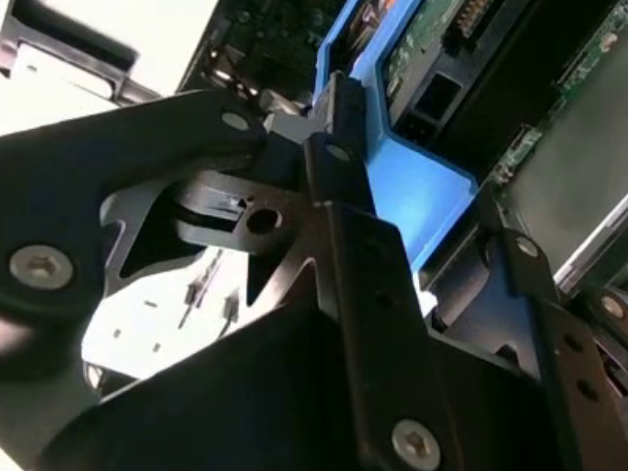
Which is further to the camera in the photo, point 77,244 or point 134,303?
point 134,303

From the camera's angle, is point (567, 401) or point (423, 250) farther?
point (423, 250)

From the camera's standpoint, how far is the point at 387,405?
6.8 cm

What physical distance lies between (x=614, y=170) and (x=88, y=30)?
29.0cm

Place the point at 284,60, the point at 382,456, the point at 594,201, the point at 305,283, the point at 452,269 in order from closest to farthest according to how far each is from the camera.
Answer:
1. the point at 382,456
2. the point at 305,283
3. the point at 452,269
4. the point at 594,201
5. the point at 284,60

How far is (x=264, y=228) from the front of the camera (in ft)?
0.372

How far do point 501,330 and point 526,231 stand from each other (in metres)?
0.342

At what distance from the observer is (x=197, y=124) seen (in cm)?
10.4

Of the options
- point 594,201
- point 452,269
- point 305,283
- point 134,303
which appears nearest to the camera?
point 305,283

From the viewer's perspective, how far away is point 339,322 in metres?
0.077

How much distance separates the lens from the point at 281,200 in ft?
0.360

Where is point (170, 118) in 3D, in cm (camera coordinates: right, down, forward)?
(-2.3, -1.9, 10.2)

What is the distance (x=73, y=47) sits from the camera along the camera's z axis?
0.285m

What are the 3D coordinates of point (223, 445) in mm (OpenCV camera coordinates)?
(-9, 21, 65)

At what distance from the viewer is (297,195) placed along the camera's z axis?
0.360ft

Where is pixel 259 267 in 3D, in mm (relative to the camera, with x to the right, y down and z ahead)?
(-10, 6, 115)

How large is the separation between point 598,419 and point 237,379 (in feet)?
0.156

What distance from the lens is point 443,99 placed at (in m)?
0.132

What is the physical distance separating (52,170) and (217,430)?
0.134 ft

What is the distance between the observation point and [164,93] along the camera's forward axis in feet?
0.999

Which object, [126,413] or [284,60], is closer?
[126,413]

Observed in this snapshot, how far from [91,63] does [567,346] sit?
0.849 feet

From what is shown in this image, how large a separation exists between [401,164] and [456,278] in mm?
27
